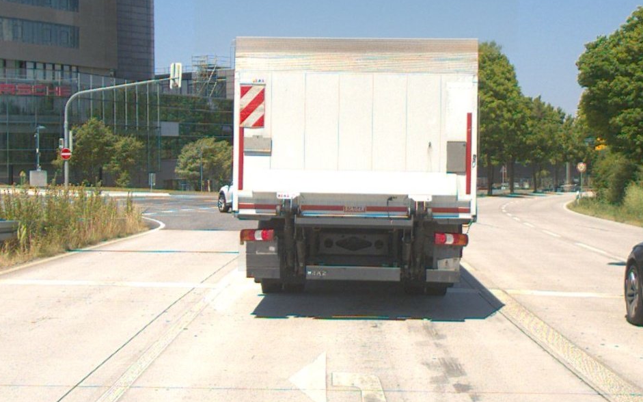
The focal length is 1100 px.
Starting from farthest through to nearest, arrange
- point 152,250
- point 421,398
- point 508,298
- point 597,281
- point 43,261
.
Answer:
point 152,250 → point 43,261 → point 597,281 → point 508,298 → point 421,398

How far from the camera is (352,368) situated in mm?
8839

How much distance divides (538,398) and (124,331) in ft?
14.8

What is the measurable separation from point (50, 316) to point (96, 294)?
2161mm

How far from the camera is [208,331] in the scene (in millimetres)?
10705

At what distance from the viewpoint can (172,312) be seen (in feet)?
39.6

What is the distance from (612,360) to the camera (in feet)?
30.5

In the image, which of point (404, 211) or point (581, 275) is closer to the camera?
point (404, 211)

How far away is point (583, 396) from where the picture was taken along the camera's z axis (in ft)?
25.5

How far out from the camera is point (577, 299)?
46.1 ft

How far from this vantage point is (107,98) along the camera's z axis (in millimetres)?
63700

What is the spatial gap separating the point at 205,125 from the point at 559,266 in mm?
10002

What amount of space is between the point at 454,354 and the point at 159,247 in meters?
13.4

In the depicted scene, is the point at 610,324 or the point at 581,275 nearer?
the point at 610,324

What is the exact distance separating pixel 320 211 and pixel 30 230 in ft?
32.1

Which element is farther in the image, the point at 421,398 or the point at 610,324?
the point at 610,324

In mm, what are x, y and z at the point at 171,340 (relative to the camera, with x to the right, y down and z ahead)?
(-1370, 1212, 10135)

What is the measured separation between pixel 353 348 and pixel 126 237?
1651 centimetres

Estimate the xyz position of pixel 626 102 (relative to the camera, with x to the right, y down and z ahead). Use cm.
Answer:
(1764, -544, 6356)

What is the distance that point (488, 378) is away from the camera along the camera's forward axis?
8478 mm

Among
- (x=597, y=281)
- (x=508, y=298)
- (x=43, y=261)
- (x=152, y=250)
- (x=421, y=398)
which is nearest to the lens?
(x=421, y=398)

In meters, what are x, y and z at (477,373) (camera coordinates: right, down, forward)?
(1.22, 1.28, 8.64)

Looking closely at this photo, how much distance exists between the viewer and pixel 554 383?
822cm
